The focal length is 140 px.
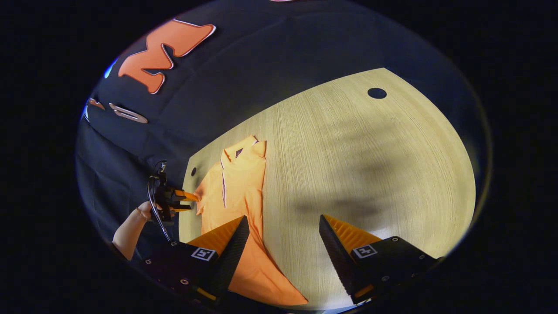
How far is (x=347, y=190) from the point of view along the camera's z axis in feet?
0.73

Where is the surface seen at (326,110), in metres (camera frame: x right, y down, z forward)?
(0.123, -0.148, 0.333)

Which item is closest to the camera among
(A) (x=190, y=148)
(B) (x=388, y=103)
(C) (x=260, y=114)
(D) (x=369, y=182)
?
(D) (x=369, y=182)

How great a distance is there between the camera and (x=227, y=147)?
51.7cm

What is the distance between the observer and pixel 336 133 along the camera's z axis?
28.9 cm

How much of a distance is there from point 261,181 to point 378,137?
291 mm

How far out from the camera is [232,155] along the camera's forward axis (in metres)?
0.46

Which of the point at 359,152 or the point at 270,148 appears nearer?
the point at 359,152

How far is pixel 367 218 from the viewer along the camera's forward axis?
0.18 metres

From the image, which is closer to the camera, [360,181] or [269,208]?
[360,181]

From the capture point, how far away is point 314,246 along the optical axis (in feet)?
0.66

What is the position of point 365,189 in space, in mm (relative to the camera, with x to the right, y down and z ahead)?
(148, 58, 205)

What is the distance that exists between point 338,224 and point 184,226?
671 millimetres

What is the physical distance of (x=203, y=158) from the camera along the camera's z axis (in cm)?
60.8

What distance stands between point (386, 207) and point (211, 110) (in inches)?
23.35

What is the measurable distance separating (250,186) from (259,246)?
0.566 ft

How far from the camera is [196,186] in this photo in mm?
538

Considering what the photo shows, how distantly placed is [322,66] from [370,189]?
0.39m

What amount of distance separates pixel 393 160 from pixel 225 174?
455mm

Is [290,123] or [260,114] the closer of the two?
[290,123]

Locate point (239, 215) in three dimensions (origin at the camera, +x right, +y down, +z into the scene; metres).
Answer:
(-0.102, 0.158, 0.318)

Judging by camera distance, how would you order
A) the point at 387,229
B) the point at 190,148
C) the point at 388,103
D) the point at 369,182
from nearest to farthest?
the point at 387,229, the point at 369,182, the point at 388,103, the point at 190,148

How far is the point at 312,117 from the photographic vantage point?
0.35m
